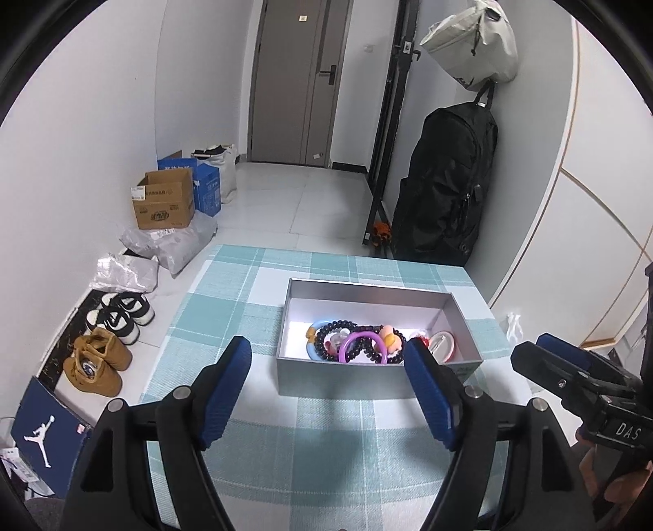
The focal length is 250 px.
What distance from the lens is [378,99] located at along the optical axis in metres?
1.904

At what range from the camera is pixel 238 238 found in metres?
1.189

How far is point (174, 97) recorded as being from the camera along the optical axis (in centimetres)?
92.3

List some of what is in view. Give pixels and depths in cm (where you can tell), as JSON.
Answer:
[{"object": "brown cardboard box", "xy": [165, 204], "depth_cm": 87.1}, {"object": "dark blue box", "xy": [49, 433]}]

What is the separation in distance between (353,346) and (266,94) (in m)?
2.532

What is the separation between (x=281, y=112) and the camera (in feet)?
6.630

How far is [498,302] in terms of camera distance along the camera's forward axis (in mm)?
478

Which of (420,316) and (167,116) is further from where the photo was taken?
(167,116)

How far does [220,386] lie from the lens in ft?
0.248

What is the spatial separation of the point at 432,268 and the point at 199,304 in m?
0.366

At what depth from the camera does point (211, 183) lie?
117.8 centimetres

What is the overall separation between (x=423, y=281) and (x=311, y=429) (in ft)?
0.923

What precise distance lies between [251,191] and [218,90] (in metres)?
0.907

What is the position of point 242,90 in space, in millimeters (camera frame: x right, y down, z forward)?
(-798, -1795, 1811)

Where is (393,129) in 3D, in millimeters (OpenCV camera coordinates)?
(275, -607, 869)

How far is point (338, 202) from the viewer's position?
1.697m

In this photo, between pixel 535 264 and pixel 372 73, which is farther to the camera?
pixel 372 73

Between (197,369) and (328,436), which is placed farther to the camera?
(197,369)
